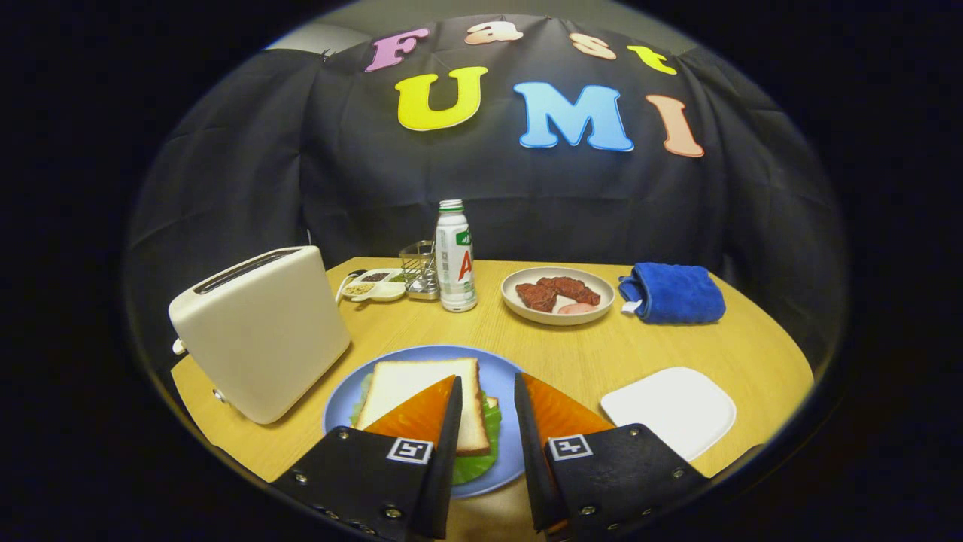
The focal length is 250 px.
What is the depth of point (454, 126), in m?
0.611
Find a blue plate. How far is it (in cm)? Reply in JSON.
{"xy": [496, 369], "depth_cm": 26.7}
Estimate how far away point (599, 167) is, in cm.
60.8
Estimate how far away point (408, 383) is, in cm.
18.6
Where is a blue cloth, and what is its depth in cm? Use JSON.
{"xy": [677, 292], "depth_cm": 34.3}
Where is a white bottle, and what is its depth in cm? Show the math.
Pixel: (453, 235)
Opposite edges: (435, 257), (472, 254)
Apparent size = sqrt((472 - 435)^2 + (257 - 254)^2) = 37 px
Physical size: about 5.9 cm
Distance = focal length * physical size / apparent size = 250 * 5.9 / 37 = 39.9 cm
